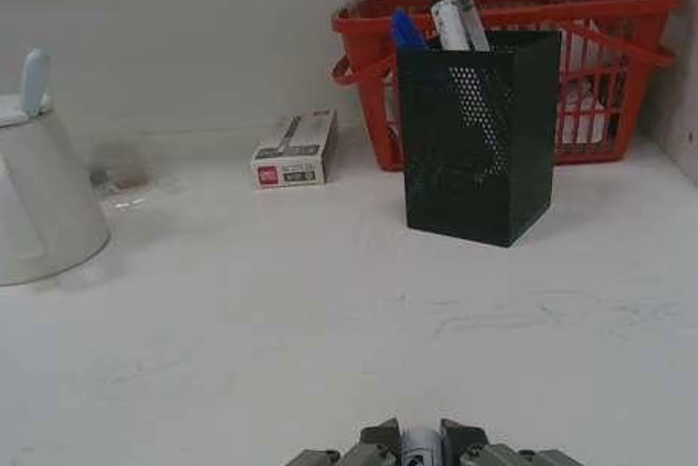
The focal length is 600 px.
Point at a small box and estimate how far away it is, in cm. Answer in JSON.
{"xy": [292, 157], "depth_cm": 46.0}
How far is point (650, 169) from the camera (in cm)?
44.1
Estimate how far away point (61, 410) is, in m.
0.258
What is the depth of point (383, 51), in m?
0.414
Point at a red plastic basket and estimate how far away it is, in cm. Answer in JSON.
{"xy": [609, 20], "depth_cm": 39.2}
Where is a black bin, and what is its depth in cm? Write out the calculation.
Pixel: (478, 108)
Endpoints: (479, 52), (479, 239)
Apparent span = 239 - 52 = 187 px
Physical span ≈ 10.6 cm
Depth = focal length · physical span / apparent span = 600 · 10.6 / 187 = 34.0 cm
